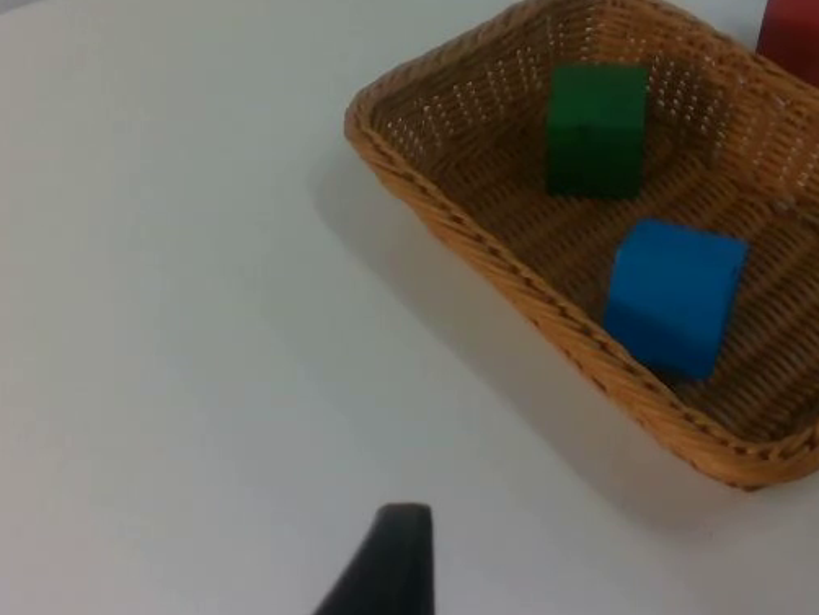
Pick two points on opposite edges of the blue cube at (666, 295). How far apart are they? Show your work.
Real span ≈ 4.9 cm
Edge pixels: (613, 281), (728, 313)
Span in pixels = √((728 − 613)² + (313 − 281)²) = 119 px
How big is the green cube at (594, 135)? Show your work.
Real span ≈ 6.8 cm
Edge pixels: (592, 197), (598, 65)
Span in pixels = √((598 − 592)² + (197 − 65)²) = 132 px
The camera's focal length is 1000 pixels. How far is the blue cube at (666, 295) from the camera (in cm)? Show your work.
Distance = focal length × real span / span in pixels = 1000 × 4.9 / 119 = 41.2 cm
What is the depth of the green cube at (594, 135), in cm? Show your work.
Distance = focal length × real span / span in pixels = 1000 × 6.8 / 132 = 51.5 cm
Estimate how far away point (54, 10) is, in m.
0.692
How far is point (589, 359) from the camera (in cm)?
41.0
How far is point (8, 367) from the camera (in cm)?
49.4
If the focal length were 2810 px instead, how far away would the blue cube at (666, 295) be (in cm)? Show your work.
Distance = focal length × real span / span in pixels = 2810 × 4.9 / 119 = 115.7 cm
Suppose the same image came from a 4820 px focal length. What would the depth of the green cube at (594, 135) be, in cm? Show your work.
Distance = focal length × real span / span in pixels = 4820 × 6.8 / 132 = 248.3 cm
